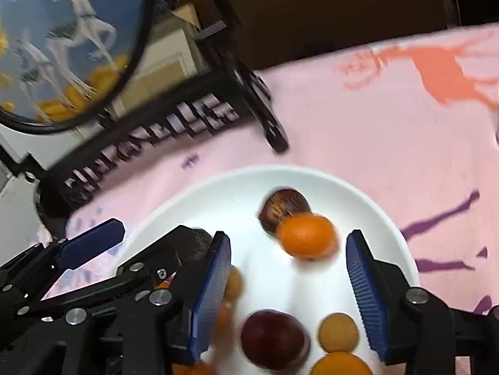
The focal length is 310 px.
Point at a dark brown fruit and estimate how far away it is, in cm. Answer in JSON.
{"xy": [283, 207], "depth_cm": 22.8}
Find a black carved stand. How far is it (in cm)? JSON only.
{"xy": [176, 121], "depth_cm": 36.2}
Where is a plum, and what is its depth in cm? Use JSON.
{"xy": [273, 339], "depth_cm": 14.8}
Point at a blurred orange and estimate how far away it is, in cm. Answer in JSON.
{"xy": [307, 235], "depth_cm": 19.4}
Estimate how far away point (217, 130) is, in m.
0.38
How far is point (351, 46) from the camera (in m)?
0.95
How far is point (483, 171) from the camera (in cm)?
21.3
